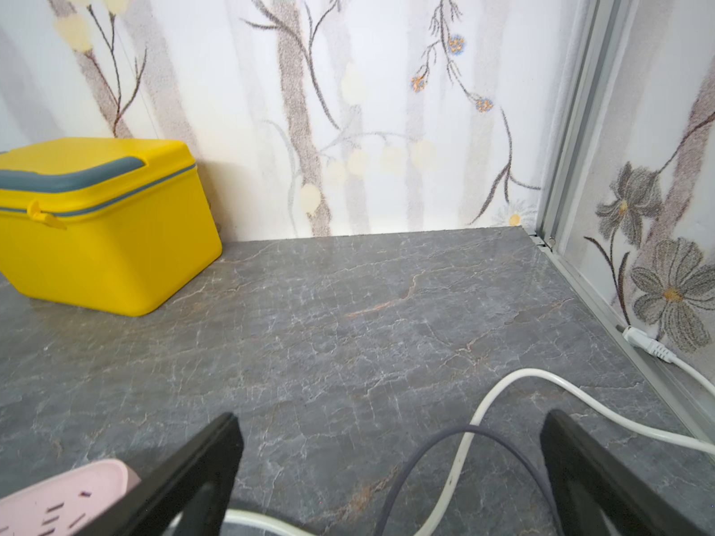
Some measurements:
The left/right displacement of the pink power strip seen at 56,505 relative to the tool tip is 19.7 centimeters left.
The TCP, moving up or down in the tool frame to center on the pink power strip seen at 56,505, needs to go 11.4 centimeters down.
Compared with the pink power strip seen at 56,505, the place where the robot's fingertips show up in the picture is higher.
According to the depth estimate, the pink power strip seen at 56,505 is 18.0 centimeters from the camera.
